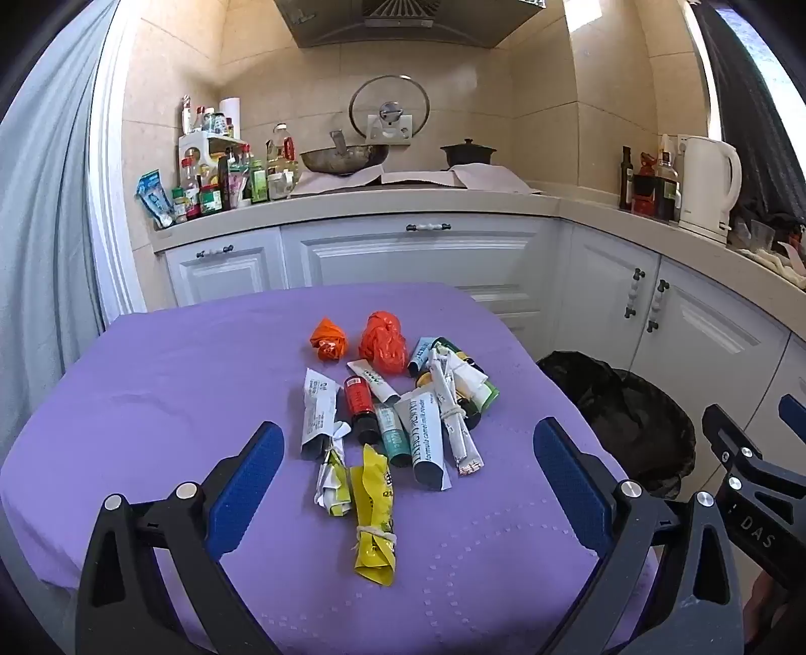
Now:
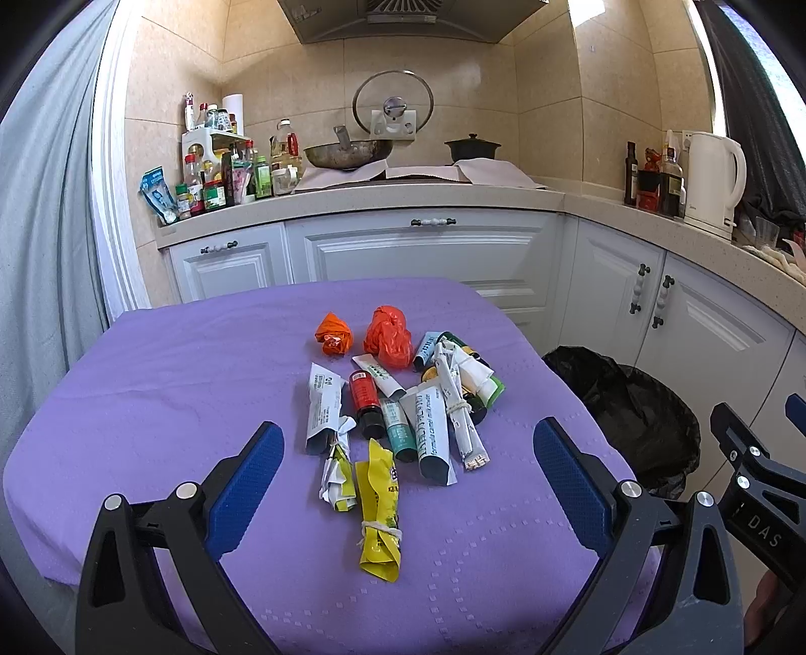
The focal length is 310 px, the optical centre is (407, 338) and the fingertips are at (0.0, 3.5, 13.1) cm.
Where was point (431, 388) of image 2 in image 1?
[426, 393]
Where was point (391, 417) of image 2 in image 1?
[385, 422]
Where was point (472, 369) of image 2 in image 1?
[466, 374]
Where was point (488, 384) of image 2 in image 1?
[482, 390]
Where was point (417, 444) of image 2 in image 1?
[412, 449]
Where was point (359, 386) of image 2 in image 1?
[353, 391]
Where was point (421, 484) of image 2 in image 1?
[415, 489]
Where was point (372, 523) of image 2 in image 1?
[367, 528]
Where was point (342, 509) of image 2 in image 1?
[337, 513]
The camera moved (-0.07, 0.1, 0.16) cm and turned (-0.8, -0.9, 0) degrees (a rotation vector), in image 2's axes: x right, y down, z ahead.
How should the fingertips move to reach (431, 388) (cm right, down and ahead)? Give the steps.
Same point in image 1: (426, 393)
Lens distortion: small
With the camera's turn undone = (426, 393) rotated by (0.8, 0.9, 0) degrees = (431, 389)
Disparity in y = 389 - 388 = 1 px, too small to triangulate
Estimated depth ≈ 26.4 cm
Right of the camera = (x - centre x) · depth / focal length = (431 - 407) · 26.4 / 310 = 2.0 cm
Down from the camera = (y - centre y) · depth / focal length = (388 - 338) · 26.4 / 310 = 4.3 cm
From the fingertips = (right, down, depth) - fingertips = (2.0, 4.3, 26.4) - (0.0, 3.5, 13.1) = (2.0, 0.8, 13.3) cm
Is that point where the fingertips would close? no
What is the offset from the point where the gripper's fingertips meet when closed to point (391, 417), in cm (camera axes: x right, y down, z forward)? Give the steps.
Same point in image 1: (385, 422)
Lens distortion: small
With the camera's turn undone = (385, 422) rotated by (0.8, 0.9, 0) degrees = (390, 417)
Disparity in x = 390 - 391 = -1 px, too small to triangulate
Estimated depth ≈ 25.2 cm
Right of the camera ≈ -1.3 cm
Down from the camera ≈ 6.6 cm
From the fingertips = (right, down, depth) - fingertips = (-1.3, 6.6, 25.2) - (0.0, 3.5, 13.1) = (-1.3, 3.1, 12.1) cm
Is that point where the fingertips would close? no
